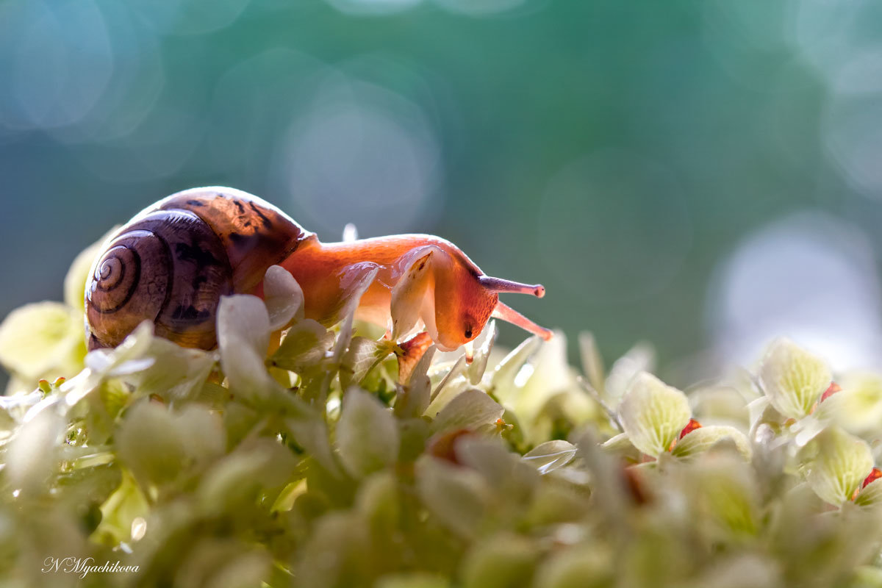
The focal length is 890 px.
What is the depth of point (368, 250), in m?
0.109
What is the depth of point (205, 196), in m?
0.101
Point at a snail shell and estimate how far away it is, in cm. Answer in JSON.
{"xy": [184, 265], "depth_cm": 9.5}
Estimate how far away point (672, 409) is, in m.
0.072
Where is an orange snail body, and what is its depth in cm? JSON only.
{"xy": [262, 237], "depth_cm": 10.4}
